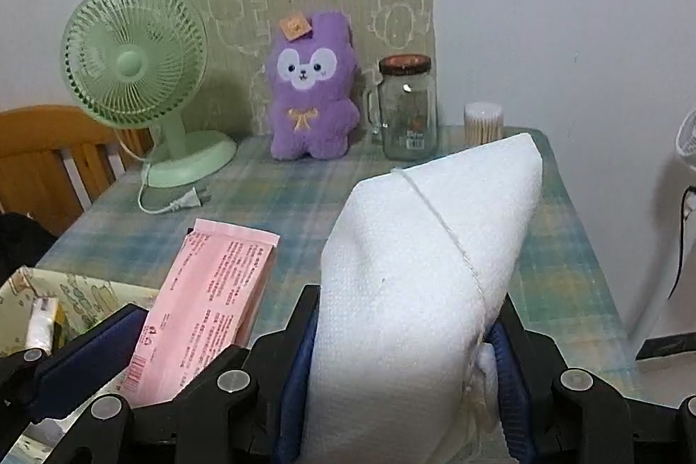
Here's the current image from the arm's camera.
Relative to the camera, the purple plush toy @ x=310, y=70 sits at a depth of 0.598 m.
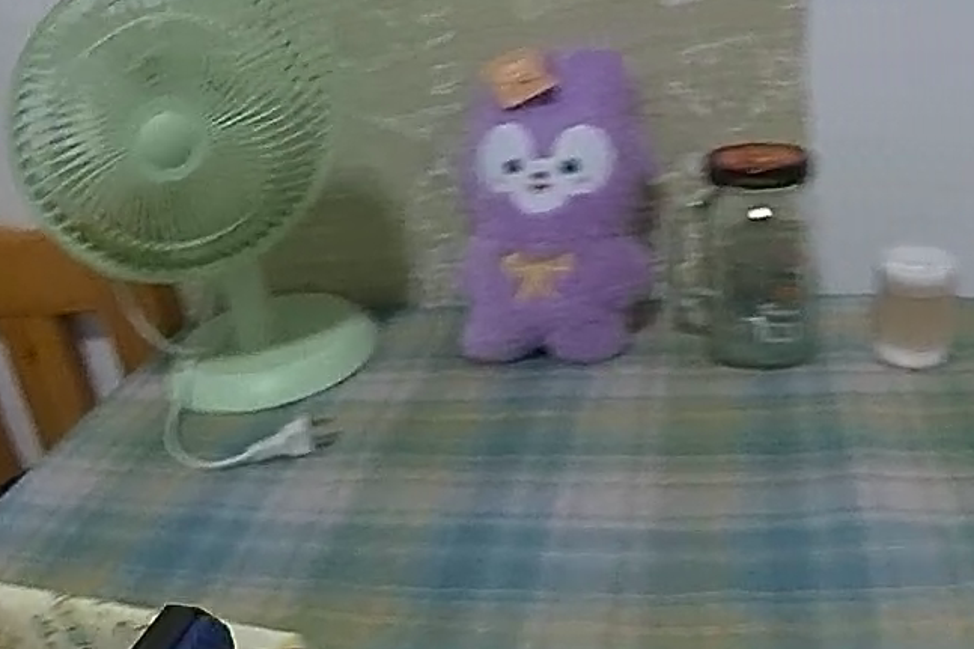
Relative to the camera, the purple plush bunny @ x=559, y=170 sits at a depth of 0.621 m.
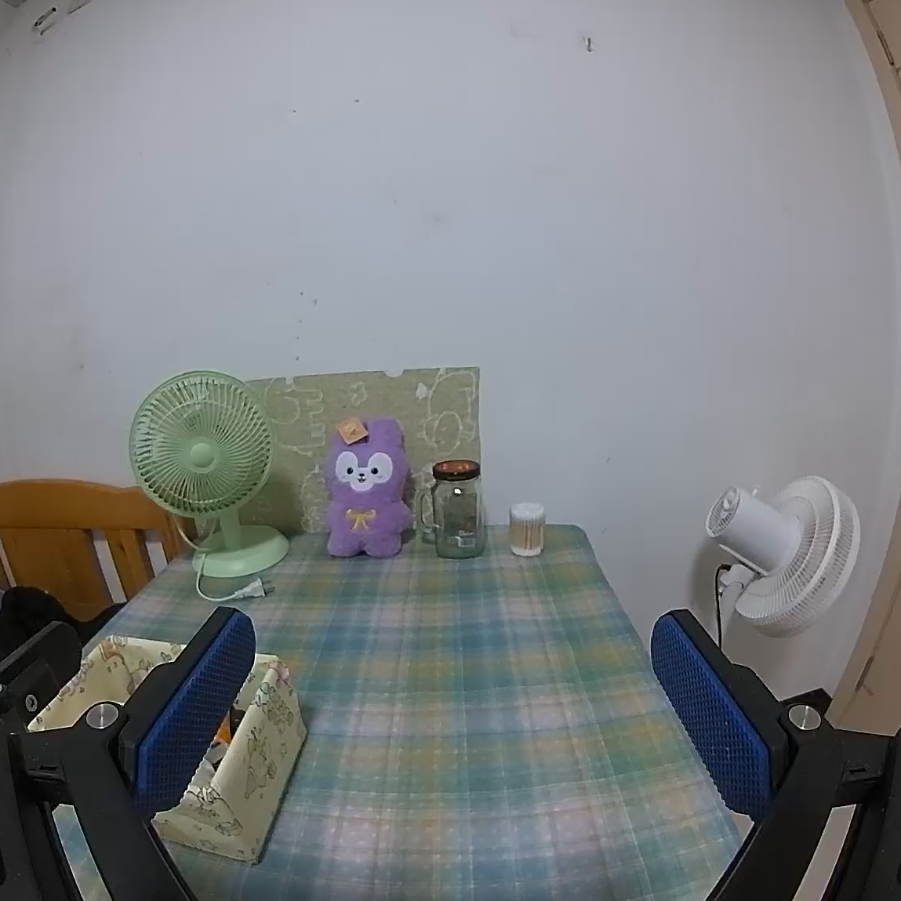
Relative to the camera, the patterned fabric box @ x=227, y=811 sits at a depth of 0.229 m.
